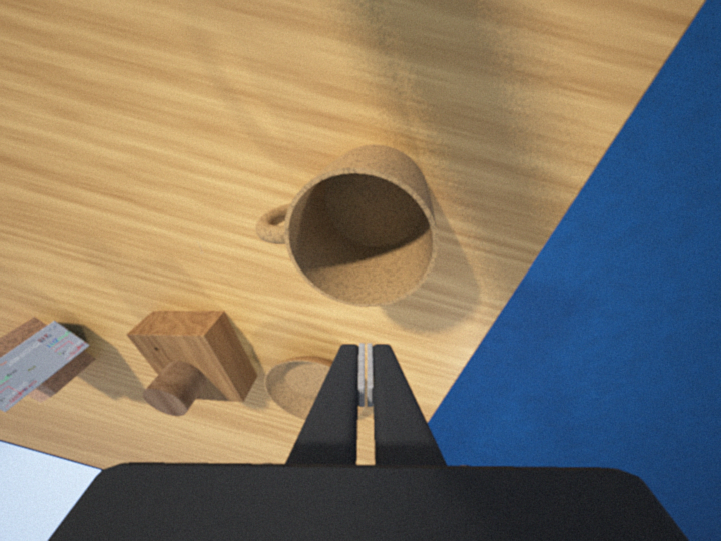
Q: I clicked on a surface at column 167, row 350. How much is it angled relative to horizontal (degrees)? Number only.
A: 0
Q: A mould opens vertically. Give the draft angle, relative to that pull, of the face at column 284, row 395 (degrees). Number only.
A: 41
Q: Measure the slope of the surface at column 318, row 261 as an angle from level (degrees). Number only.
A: 89
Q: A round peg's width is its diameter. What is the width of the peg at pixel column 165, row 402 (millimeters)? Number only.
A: 42
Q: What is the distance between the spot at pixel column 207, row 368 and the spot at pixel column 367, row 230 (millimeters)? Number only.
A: 209
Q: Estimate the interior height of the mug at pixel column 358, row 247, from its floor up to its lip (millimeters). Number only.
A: 62
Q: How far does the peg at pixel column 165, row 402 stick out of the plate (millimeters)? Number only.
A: 31
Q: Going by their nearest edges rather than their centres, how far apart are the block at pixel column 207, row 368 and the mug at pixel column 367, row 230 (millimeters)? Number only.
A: 136
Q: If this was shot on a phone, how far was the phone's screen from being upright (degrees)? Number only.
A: 56
